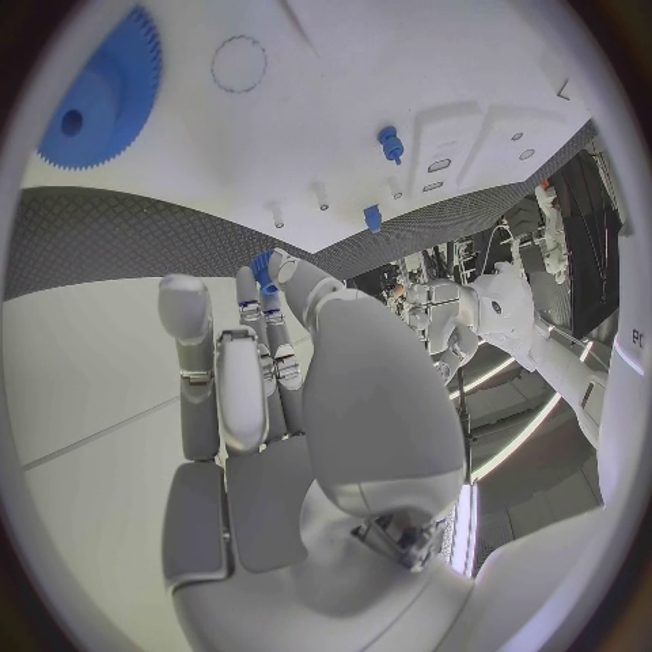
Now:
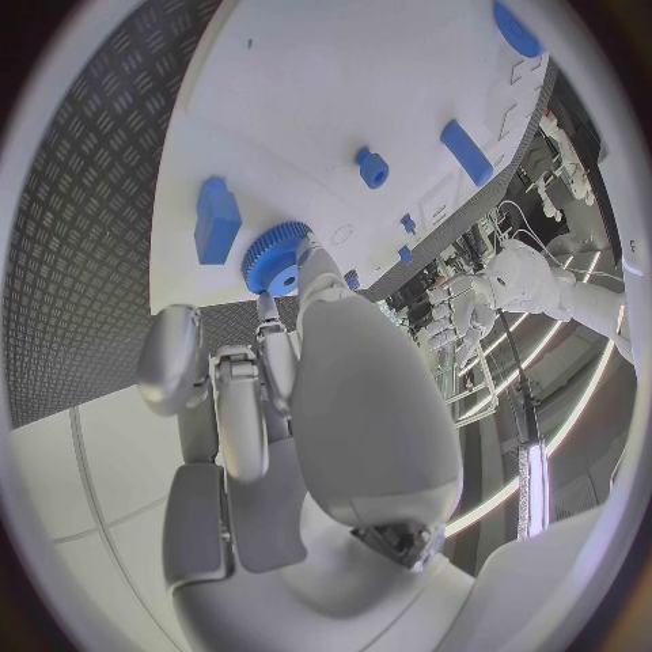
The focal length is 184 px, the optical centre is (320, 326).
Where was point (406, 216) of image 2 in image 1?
[392, 128]
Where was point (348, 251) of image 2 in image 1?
[268, 134]
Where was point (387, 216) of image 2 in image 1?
[358, 91]
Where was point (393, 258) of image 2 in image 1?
[354, 218]
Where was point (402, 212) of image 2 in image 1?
[387, 111]
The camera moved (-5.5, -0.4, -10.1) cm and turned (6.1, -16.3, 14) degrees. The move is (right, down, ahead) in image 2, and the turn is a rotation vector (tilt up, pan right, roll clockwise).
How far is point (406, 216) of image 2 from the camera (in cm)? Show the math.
Match in image 1: (392, 128)
Lens distortion: too large to triangulate
Depth by eye ≈ 18.8 cm
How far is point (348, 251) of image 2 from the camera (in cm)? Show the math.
Match in image 1: (268, 134)
Lens distortion: too large to triangulate
Depth by eye ≈ 19.7 cm
